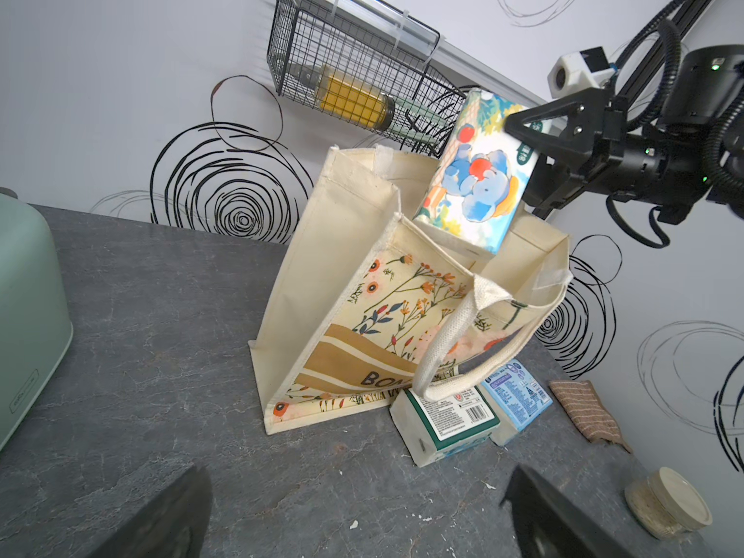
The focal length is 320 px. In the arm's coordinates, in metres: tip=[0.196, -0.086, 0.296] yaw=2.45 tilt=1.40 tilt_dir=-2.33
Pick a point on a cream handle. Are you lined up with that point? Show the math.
Cream handle: pixel (445, 347)
Going straight down, the gripper lands: below the picture
Gap right in the picture: about 0.129 m
Gap up in the picture: about 0.181 m
Picture right, in the arm's axes = (cos(yaw), sin(yaw)) = (cos(2.45), sin(2.45)) = (-0.770, 0.638)
Picture up, in the arm's axes = (-sin(yaw), cos(yaw)) = (-0.638, -0.770)
Move = gap right * picture right + gap up * picture up = 0.129 * (-0.770, 0.638) + 0.181 * (-0.638, -0.770) = (-0.215, -0.057) m
Target = tip + move = (0.196, -0.086) + (-0.215, -0.057) = (-0.019, -0.143) m
Length of the move = sqrt((-0.215)^2 + (-0.057)^2) = 0.222 m
Lined up (within 0.02 m)? 0.222 >= 0.02, so no
